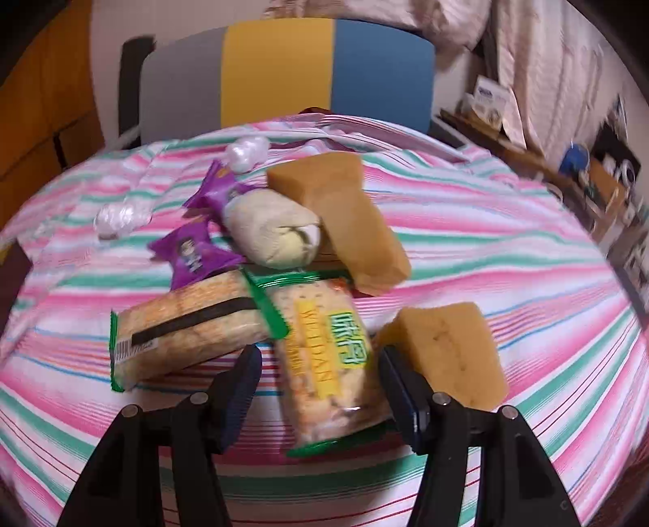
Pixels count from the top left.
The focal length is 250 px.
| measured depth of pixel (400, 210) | 242 mm |
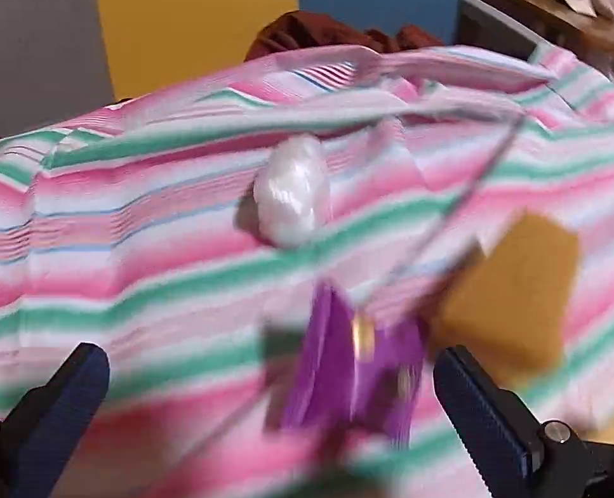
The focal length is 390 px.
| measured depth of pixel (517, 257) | 156 mm |
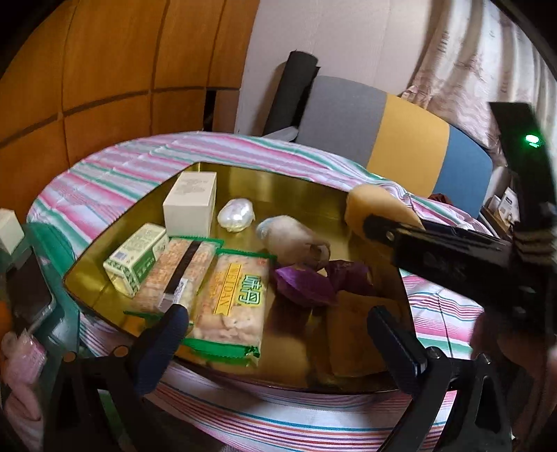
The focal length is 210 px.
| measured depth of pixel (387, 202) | 159 mm |
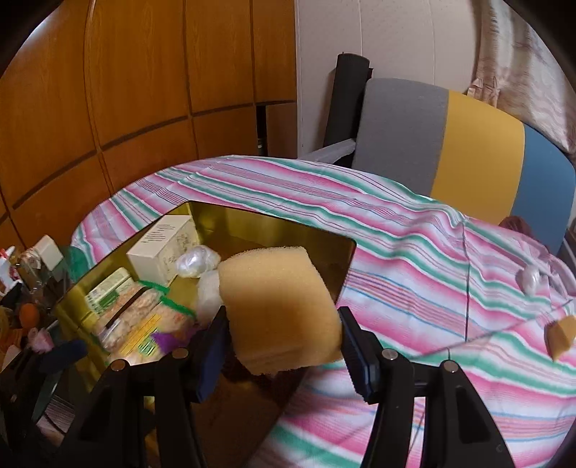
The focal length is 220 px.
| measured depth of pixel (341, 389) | 155 mm |
